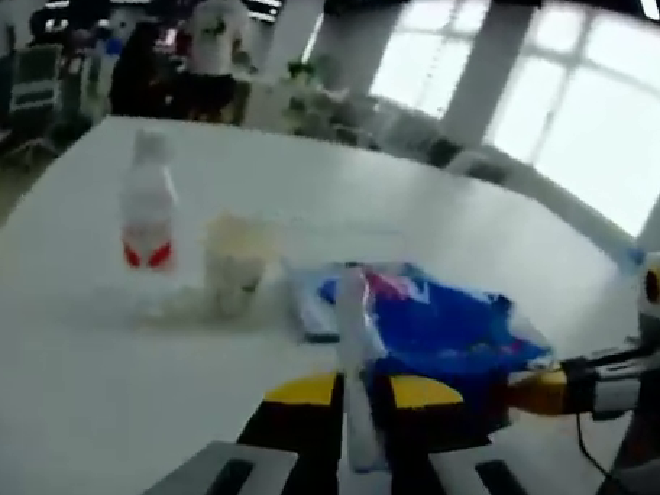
Along the camera's viewing axis, the red label at x=159, y=255 is 23.1 centimetres out.
As the crow flies, the pale cup at x=238, y=264 to pixel x=339, y=172 is 59.7 centimetres.
A straight line from the pack at x=442, y=322 to the red label at x=159, y=255 would be 22.0 centimetres long.
Pixel x=588, y=164 sits deeper in the scene than the pale cup at x=238, y=264, by 138.3 centimetres.
Measured from the camera, pixel x=391, y=32 is 377.9 centimetres away.
Straight-line distance, pixel x=190, y=442 to pixel x=588, y=164: 263.0 centimetres.
